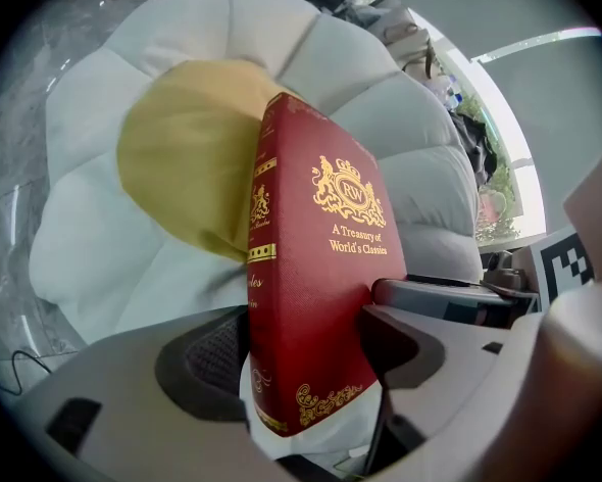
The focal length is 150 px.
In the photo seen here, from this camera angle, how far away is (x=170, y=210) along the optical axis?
108 mm

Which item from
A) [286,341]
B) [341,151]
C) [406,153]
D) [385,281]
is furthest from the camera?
[406,153]

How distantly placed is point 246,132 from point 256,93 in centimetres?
7.9

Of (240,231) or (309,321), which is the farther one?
(240,231)

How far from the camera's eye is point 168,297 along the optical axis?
11.6cm

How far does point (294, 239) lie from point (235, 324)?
54 mm

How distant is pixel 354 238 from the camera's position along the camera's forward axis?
111 millimetres

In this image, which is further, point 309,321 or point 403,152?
point 403,152

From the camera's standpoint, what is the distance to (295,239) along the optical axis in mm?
87

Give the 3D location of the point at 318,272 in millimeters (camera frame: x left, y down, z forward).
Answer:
(-11, 19, 91)

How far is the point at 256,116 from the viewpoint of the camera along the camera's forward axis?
0.138 meters

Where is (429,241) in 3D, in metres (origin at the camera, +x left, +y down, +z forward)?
(-0.219, 0.004, 0.219)

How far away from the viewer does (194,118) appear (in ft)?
0.341

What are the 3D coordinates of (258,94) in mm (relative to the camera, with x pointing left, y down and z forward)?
(55, -185, 145)

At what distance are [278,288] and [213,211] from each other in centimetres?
8.7

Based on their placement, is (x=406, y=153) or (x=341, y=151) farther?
(x=406, y=153)

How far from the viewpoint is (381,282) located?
105 millimetres

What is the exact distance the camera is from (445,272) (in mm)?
188

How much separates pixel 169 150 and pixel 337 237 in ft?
0.523

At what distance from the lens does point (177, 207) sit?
0.353 ft

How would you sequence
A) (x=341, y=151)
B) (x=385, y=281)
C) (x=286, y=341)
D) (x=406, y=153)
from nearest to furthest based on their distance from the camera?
(x=286, y=341) → (x=385, y=281) → (x=341, y=151) → (x=406, y=153)

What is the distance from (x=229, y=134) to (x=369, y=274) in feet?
0.575

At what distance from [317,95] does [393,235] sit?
0.305 meters
